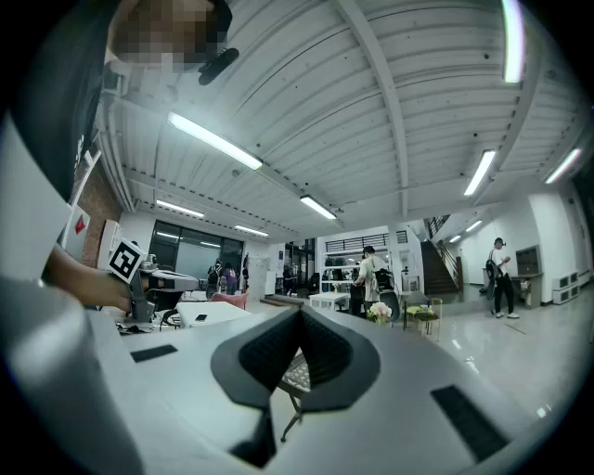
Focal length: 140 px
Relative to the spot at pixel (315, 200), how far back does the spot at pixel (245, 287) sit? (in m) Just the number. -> 0.82
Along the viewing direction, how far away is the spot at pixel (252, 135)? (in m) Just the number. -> 1.56
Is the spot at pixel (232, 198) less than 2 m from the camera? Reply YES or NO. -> NO
